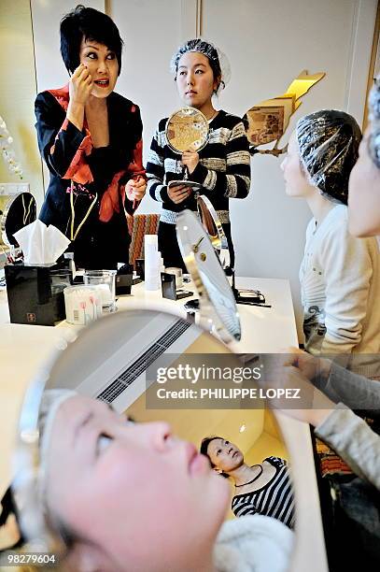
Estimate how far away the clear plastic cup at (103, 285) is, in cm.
128.2
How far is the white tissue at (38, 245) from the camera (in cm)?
129.5
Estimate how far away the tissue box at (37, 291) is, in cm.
116.2
